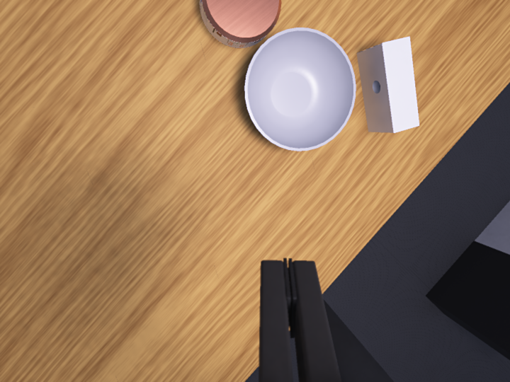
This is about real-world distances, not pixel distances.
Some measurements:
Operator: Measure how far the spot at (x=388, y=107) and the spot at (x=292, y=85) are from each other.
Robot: 0.117m
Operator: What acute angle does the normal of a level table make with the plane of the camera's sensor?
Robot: 72 deg
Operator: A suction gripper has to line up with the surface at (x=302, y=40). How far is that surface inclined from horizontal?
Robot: 60 deg
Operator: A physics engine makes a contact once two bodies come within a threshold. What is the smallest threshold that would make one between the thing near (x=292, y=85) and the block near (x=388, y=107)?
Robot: 0.032m
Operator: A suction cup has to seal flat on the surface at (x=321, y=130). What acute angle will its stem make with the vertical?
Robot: 55 deg
